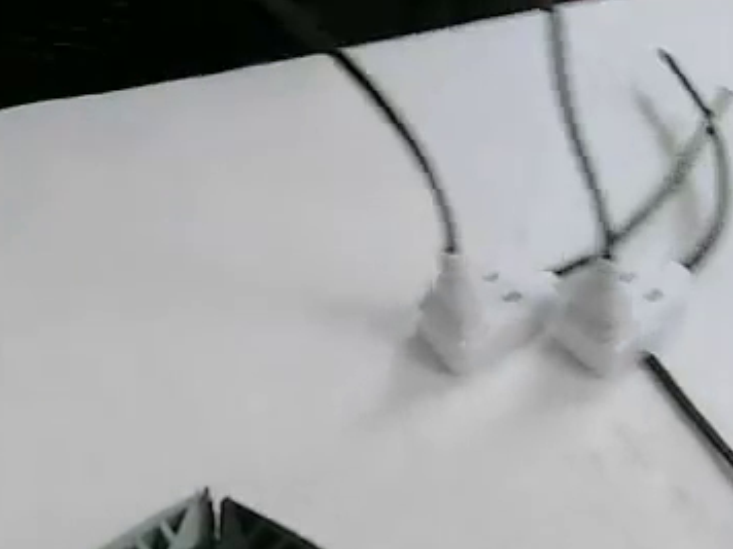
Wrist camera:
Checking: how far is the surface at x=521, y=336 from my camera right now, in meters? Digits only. 0.332
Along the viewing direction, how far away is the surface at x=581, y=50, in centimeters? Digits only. 40.9
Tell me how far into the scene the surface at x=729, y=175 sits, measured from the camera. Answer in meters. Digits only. 0.373
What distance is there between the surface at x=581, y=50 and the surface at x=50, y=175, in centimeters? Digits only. 22.5
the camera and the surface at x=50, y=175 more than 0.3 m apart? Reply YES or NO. YES
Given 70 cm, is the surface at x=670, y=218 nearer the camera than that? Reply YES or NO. YES
